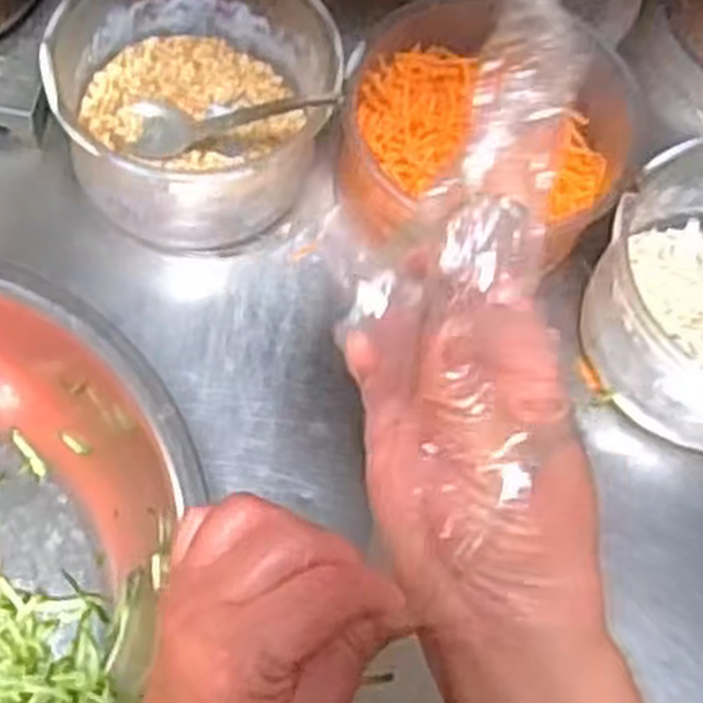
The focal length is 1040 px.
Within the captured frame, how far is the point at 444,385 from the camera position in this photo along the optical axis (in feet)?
1.018

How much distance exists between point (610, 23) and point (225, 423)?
14.68 inches

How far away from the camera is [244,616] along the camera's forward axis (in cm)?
31.4

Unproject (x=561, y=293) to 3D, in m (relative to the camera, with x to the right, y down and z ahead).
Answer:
(0.130, -0.034, 0.705)

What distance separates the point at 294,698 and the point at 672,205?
47.0 cm

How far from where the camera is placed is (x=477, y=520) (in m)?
0.323

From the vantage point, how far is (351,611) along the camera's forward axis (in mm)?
326

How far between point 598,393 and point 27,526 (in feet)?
1.182

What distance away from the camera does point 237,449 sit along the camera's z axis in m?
0.622

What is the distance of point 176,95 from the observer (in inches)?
28.14

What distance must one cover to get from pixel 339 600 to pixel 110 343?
0.783ft

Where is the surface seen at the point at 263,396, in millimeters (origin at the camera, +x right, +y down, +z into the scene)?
(-56, 29, 644)

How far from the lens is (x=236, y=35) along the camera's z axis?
2.360 ft

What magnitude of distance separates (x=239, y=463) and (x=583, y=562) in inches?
12.22

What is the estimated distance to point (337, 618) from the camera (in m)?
0.322

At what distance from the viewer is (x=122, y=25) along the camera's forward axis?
688mm

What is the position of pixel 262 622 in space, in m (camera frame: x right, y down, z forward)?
(-0.028, 0.084, 0.312)
